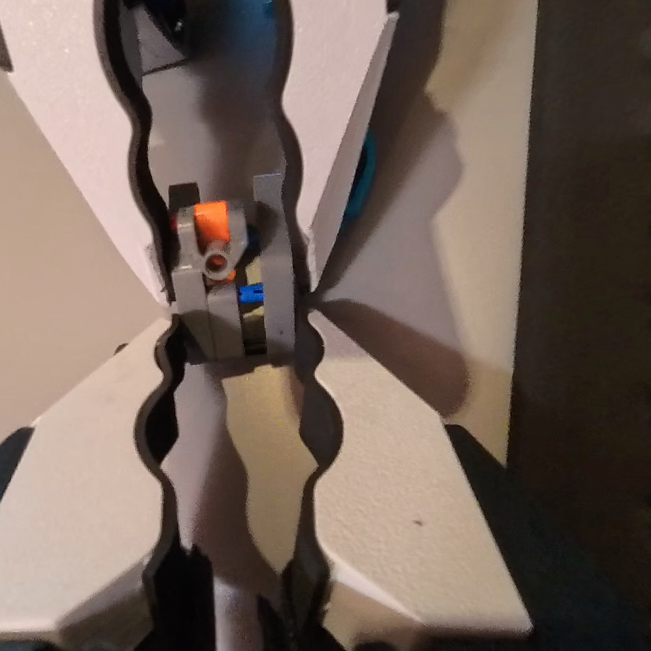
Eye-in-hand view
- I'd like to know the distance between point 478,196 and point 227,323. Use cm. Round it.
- 8 cm
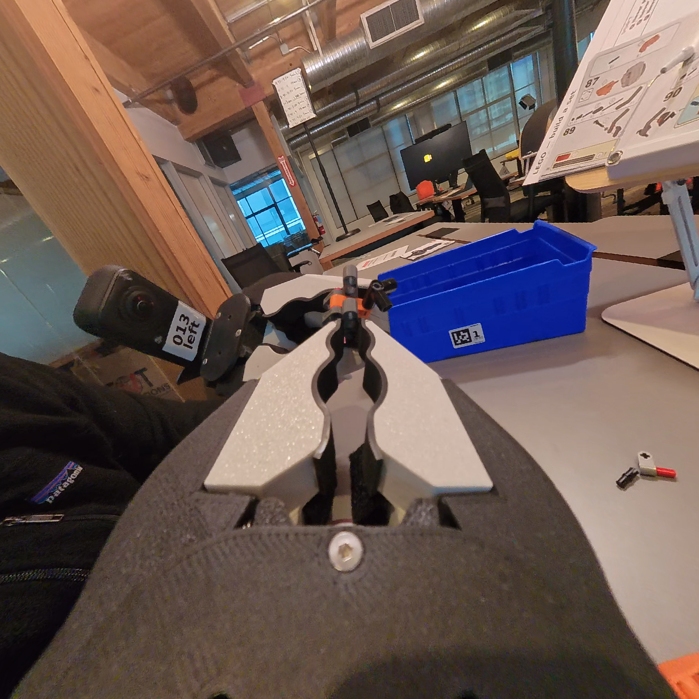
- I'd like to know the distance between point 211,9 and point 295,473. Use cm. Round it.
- 434 cm
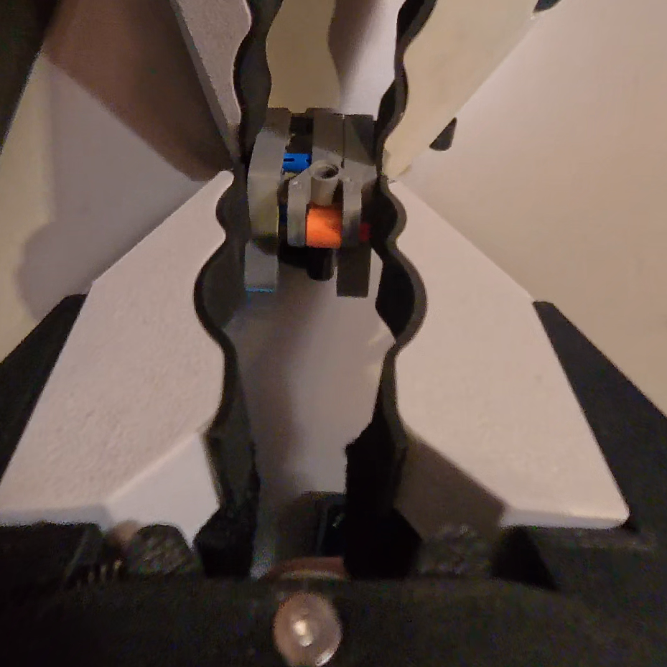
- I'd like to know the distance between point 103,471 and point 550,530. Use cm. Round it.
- 5 cm
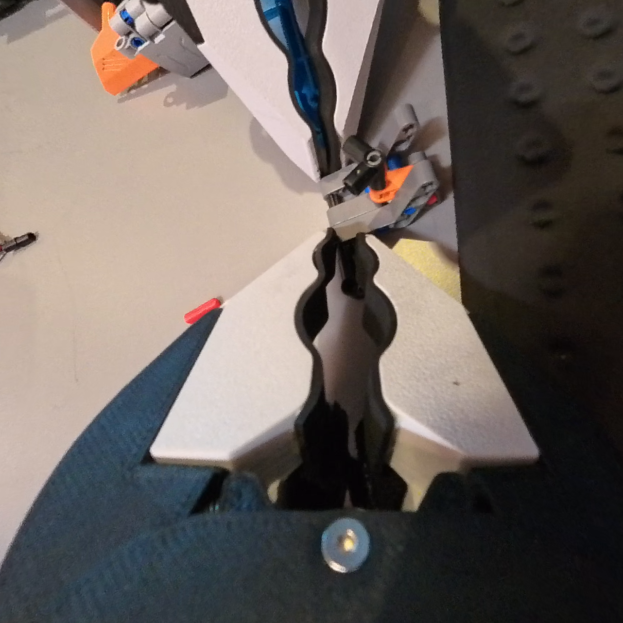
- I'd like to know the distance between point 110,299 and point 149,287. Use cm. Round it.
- 2 cm
